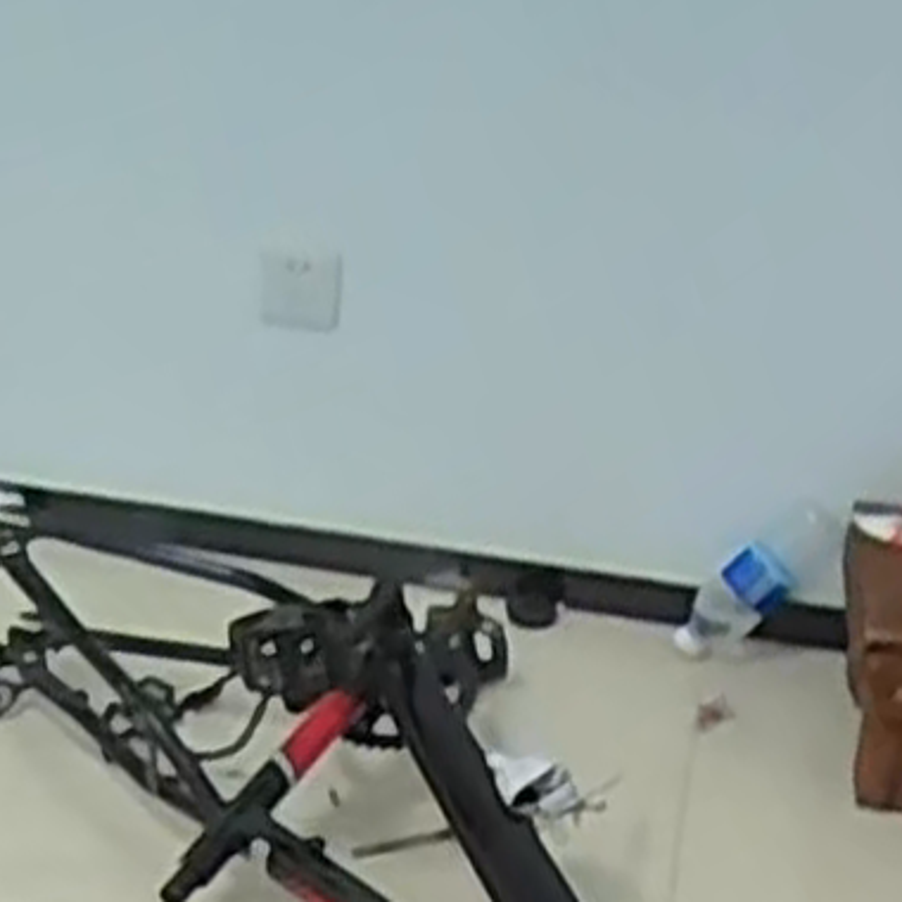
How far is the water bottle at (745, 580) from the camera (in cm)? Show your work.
Edge pixels: (678, 651), (825, 511)
Actual size ≈ 21.7 cm
Size in pixels = sqrt((825 - 678)^2 + (651 - 511)^2) = 203 px
Focal length ≈ 1700 px
Distance = focal length * actual size / size in pixels = 1700 * 21.7 / 203 = 181.7 cm
